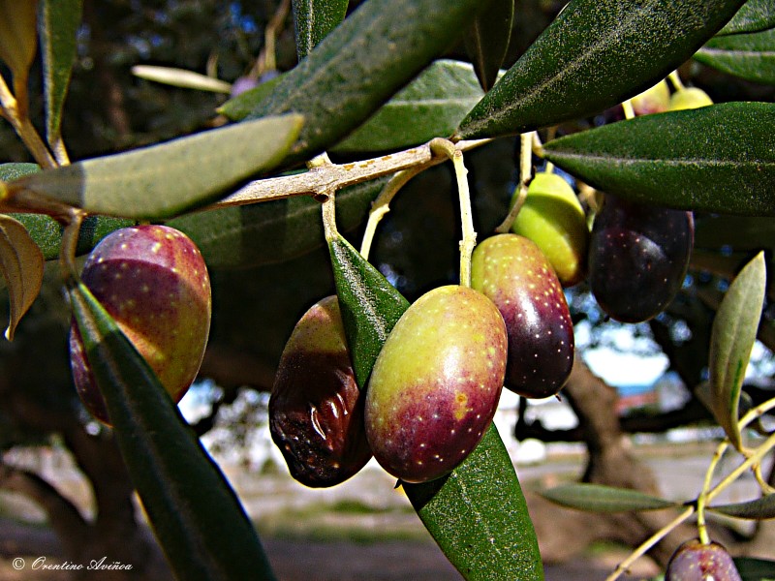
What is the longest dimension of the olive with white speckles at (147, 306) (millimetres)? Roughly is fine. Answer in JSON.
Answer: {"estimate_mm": 24}
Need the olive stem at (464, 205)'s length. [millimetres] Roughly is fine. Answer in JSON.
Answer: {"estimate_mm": 19}
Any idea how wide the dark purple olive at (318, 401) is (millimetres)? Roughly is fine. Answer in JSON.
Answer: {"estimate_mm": 12}
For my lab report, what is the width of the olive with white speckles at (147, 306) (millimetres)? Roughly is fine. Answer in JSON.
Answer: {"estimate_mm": 15}
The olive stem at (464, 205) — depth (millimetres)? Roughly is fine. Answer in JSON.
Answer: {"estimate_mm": 143}
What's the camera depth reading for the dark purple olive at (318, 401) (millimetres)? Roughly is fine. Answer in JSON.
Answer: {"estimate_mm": 147}
